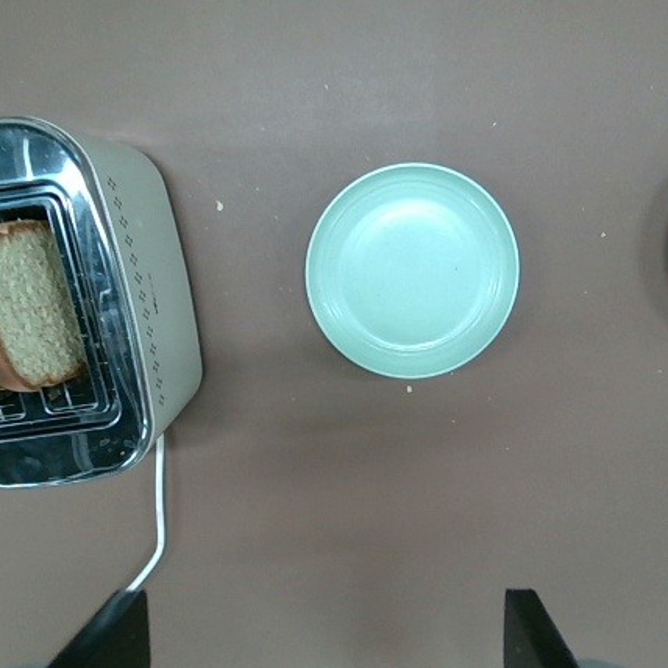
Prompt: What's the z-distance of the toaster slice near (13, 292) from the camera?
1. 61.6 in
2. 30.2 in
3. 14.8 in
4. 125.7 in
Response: 3.

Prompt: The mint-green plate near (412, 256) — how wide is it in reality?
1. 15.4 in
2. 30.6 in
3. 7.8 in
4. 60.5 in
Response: 3.

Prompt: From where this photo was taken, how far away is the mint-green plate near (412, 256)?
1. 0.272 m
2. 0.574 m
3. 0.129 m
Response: 2.

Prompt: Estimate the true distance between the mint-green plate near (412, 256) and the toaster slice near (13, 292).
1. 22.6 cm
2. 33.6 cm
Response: 2.

